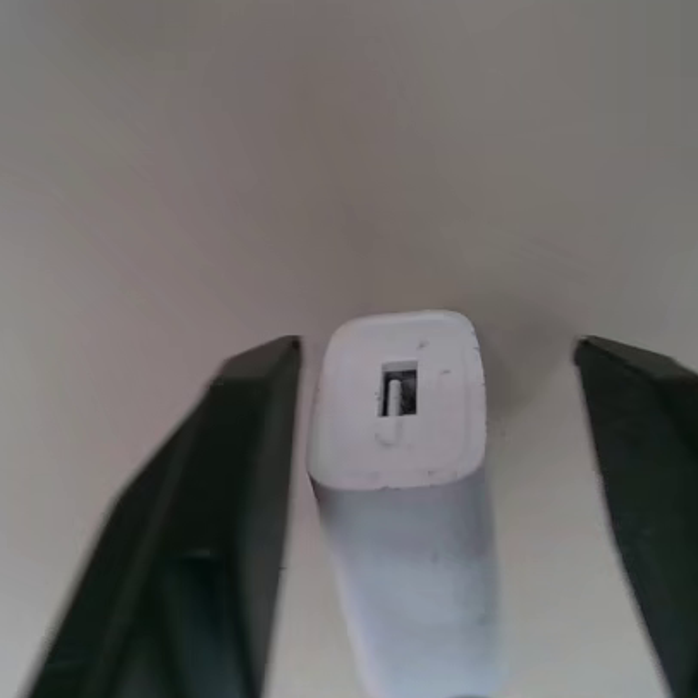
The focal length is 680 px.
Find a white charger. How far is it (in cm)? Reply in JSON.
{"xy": [396, 456], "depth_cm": 8.5}
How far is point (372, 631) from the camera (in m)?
0.10
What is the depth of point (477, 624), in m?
0.10
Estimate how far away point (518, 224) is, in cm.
10.0
